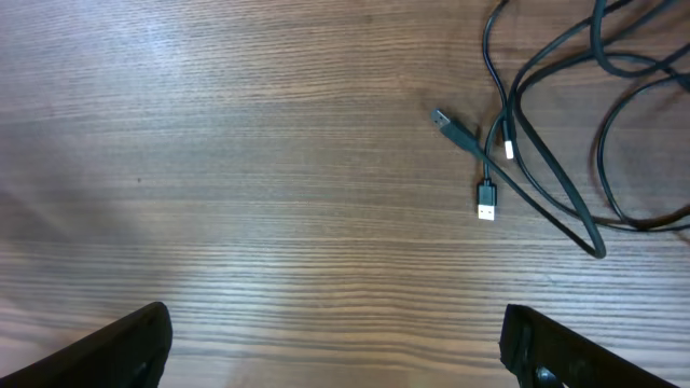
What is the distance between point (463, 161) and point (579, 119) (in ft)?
0.275

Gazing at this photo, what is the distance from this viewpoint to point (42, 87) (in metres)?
0.295

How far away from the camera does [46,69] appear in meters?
0.289

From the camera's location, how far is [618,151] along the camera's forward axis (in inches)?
9.83

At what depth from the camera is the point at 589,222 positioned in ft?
0.886

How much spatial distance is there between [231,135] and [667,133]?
0.321 m

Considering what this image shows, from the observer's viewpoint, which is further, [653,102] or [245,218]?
[245,218]

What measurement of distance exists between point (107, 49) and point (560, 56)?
0.338 meters

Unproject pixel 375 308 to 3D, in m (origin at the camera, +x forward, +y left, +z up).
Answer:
(0.327, -0.032, -0.108)

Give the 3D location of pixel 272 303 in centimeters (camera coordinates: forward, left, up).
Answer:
(34.2, 6.8, -10.8)

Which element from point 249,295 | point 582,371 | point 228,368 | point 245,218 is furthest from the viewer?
point 228,368

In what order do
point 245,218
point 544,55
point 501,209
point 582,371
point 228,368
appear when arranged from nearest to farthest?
point 582,371
point 544,55
point 501,209
point 245,218
point 228,368

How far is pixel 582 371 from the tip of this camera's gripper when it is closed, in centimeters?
5.4

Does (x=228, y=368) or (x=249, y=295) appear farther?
(x=228, y=368)

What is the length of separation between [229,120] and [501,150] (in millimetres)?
214

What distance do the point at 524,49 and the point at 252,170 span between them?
22.2 centimetres

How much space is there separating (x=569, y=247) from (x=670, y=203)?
0.241 feet

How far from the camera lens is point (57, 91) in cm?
29.5

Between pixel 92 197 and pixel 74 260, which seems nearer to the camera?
pixel 92 197

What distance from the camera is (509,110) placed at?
0.250 meters

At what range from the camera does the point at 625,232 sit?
0.269 m

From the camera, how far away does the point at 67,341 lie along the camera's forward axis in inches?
15.93

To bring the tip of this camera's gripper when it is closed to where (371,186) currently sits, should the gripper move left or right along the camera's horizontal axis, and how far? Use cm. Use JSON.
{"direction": "right", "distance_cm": 2.4}

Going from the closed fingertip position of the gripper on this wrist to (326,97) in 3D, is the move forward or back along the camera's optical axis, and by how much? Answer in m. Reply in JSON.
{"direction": "forward", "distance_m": 0.171}

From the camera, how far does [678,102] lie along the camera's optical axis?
23.4 centimetres

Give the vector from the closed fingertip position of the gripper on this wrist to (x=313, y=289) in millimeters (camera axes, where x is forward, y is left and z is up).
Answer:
(234, 27, -56)

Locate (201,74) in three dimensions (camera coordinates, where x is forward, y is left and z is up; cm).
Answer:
(27.3, 11.0, 9.3)
